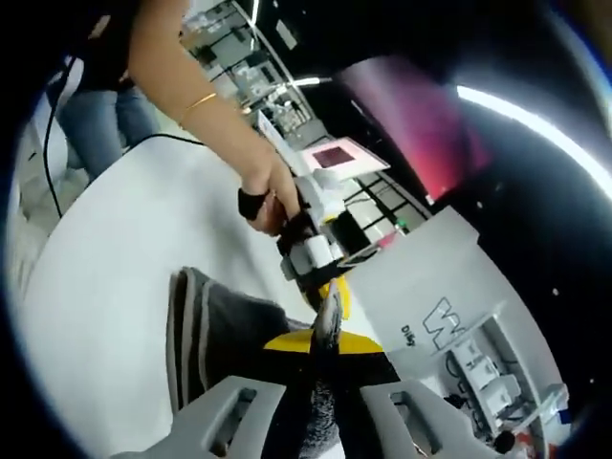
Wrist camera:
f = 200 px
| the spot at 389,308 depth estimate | 2537 millimetres |
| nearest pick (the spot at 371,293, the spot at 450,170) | the spot at 450,170 |
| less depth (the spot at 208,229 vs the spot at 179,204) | the spot at 179,204 |
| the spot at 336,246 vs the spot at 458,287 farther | the spot at 458,287 |
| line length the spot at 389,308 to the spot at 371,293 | 341 millimetres |
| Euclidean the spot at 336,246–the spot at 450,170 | 551 millimetres |
